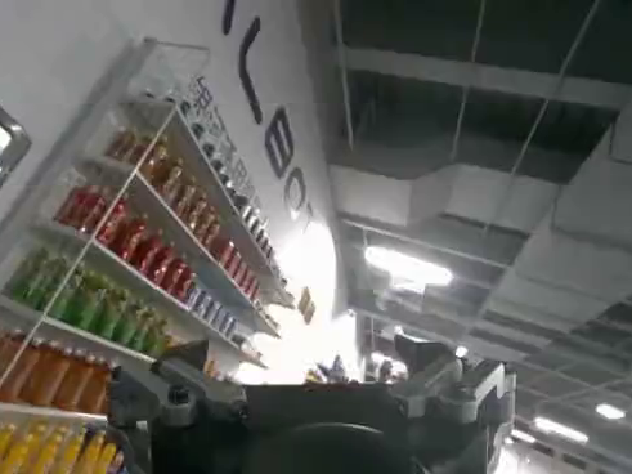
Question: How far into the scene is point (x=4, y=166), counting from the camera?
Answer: approx. 65.6 cm

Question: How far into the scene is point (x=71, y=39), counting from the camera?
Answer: approx. 159.9 cm

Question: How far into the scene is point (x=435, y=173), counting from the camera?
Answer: approx. 477.4 cm

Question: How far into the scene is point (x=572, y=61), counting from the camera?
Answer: approx. 348.6 cm

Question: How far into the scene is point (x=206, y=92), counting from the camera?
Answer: approx. 246.4 cm

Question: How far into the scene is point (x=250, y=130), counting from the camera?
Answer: approx. 311.7 cm

